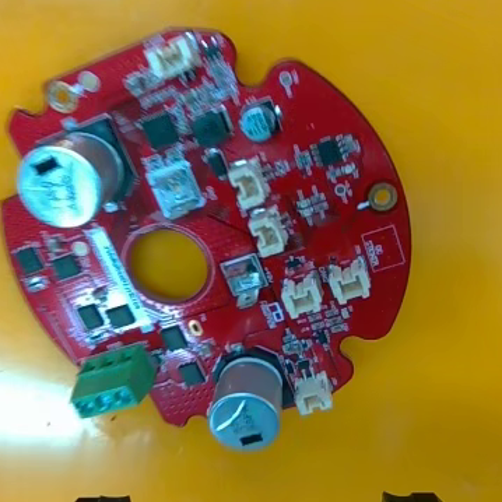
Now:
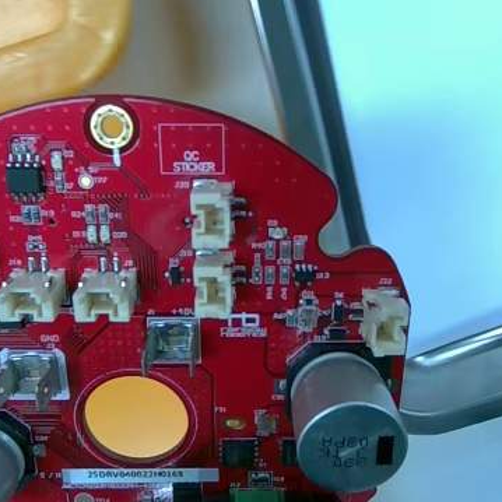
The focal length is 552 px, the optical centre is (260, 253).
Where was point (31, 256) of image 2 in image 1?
moved
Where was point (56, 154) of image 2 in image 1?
moved
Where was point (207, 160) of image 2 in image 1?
moved
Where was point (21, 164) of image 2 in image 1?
moved
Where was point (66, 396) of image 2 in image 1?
moved
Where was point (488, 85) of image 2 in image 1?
out of view
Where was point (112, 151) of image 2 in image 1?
moved
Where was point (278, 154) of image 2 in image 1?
moved
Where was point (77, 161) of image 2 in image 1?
moved
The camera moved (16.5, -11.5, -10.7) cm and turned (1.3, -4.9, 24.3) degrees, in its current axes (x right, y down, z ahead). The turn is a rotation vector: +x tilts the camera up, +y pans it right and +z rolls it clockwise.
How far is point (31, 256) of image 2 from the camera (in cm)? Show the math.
In image 1: it moved, so can't triangulate
Estimated depth ≈ 8.8 cm
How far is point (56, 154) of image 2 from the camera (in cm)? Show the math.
In image 1: it moved, so can't triangulate
Estimated depth ≈ 8.3 cm
